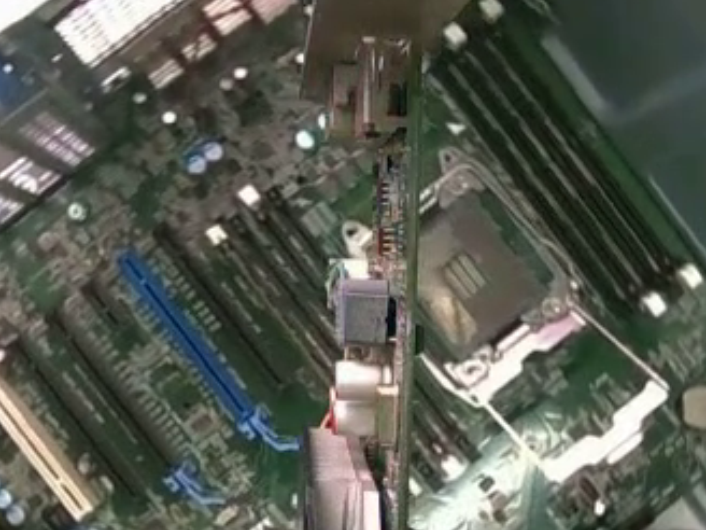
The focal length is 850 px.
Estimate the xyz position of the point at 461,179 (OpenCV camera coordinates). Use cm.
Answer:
(4.8, -3.8, 38.8)

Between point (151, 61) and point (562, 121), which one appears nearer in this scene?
point (151, 61)

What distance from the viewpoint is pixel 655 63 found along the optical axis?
0.325 m

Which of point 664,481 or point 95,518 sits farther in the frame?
point 664,481

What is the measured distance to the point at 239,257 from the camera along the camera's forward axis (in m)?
0.377

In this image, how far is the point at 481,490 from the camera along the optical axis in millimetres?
385

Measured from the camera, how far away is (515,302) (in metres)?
0.388

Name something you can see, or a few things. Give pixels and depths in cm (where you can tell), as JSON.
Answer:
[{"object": "gpu", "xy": [371, 319]}, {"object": "motherboard", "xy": [521, 503], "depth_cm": 38.7}]

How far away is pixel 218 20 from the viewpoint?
0.355 meters

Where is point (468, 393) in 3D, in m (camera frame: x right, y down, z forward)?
(0.052, 0.058, 0.385)

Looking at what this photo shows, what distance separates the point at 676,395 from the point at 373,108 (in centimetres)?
30.6

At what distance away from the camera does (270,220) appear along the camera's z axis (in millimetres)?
381

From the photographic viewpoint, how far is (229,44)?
1.217 feet

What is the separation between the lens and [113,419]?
0.374 metres

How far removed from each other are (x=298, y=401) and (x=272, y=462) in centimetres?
3.0

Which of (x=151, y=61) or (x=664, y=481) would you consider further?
(x=664, y=481)

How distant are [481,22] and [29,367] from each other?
25.1 cm

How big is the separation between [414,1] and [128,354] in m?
0.290
